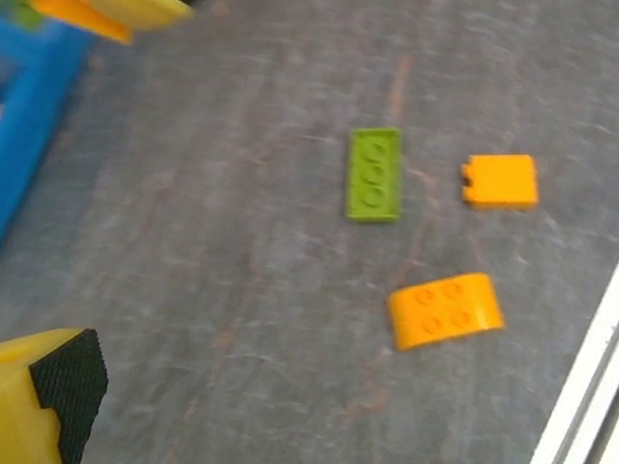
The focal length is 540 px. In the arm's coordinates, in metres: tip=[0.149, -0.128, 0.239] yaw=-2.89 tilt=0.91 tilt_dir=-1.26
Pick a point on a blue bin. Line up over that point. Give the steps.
Blue bin: at (2, 155)
Going straight down, the gripper lands at: (404, 400)
Error right in the image ≈ -0.262 m
Error up in the image ≈ 0.151 m
Image right, in the arm's axes = (cos(yaw), sin(yaw)) = (cos(-2.89), sin(-2.89)) = (-0.969, -0.249)
Image up, in the arm's axes = (-sin(yaw), cos(yaw)) = (0.249, -0.969)
Move = error right × image right + error up × image up = -0.262 × (-0.969, -0.249) + 0.151 × (0.249, -0.969) = (0.291, -0.081) m
Goal = tip + move = (0.149, -0.128) + (0.291, -0.081) = (0.440, -0.209) m
Distance to move = √(0.291² + (-0.081)²) = 0.302 m
Lined up before the move (within 0.02 m)? 0.302 ≥ 0.02, so no
